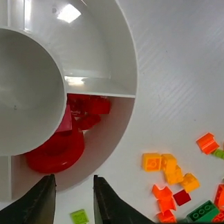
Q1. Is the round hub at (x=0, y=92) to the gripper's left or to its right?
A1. left

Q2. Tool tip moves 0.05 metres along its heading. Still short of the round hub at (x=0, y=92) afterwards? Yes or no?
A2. yes

